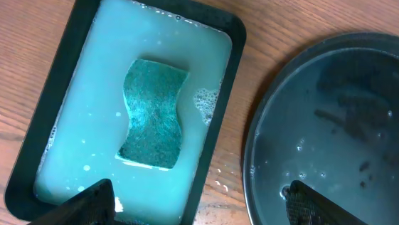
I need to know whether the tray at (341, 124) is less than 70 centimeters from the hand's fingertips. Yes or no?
Yes

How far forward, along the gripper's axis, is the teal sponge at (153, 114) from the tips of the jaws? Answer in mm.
155 millimeters more.

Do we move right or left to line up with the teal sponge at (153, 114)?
For the teal sponge at (153, 114), it's left.

